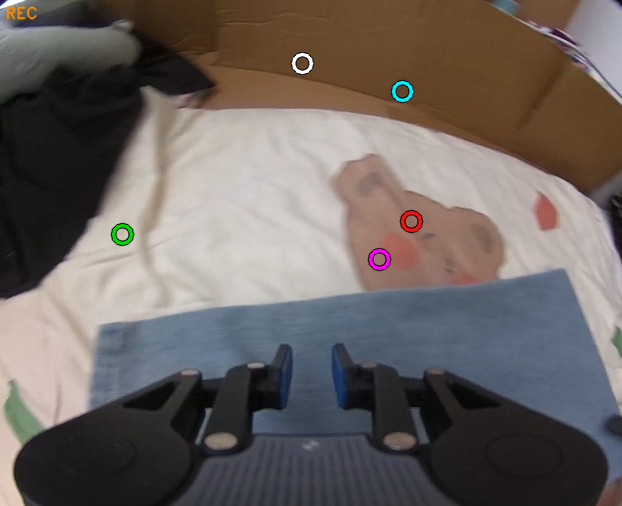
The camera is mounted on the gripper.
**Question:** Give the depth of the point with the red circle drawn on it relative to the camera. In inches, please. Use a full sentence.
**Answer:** The image puts the point with the red circle drawn on it at a depth of 11.1 inches.

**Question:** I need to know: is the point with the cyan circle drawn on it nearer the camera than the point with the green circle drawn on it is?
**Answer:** no

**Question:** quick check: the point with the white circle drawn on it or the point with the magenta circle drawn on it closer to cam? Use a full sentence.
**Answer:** Of the point with the white circle drawn on it and the point with the magenta circle drawn on it, the camera is closer to the point with the magenta circle drawn on it.

